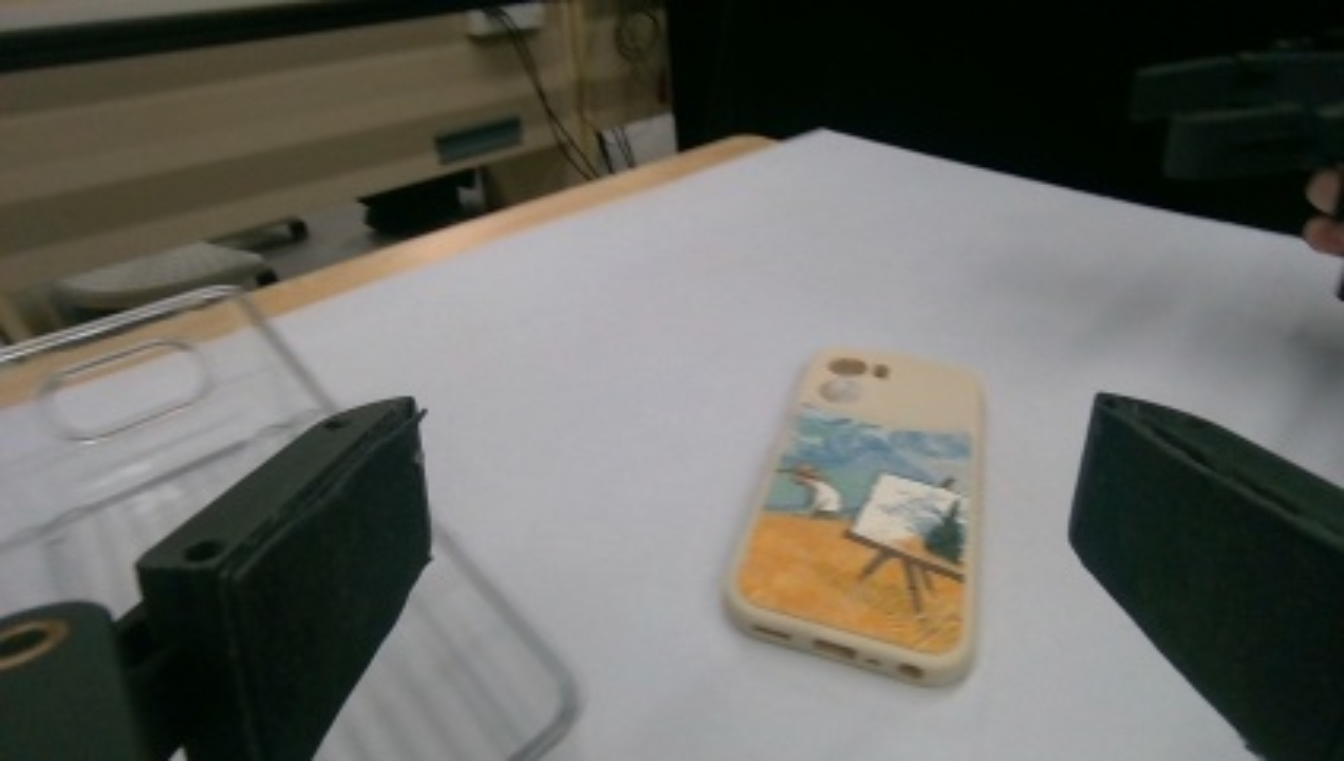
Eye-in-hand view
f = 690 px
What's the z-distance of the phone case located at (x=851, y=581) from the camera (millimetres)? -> Approximately 228 mm.
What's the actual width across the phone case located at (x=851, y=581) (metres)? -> Maybe 0.079 m.
